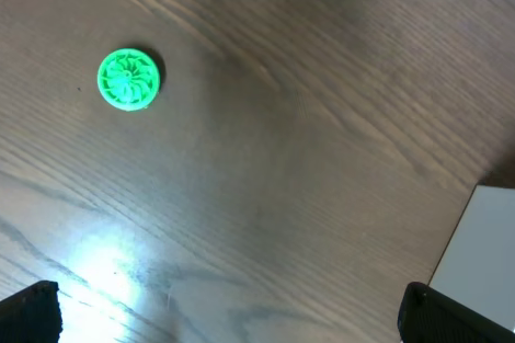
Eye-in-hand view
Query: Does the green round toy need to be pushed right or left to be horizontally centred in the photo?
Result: right
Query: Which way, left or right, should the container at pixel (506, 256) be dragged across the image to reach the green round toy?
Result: left
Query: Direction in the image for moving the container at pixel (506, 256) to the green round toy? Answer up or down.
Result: up
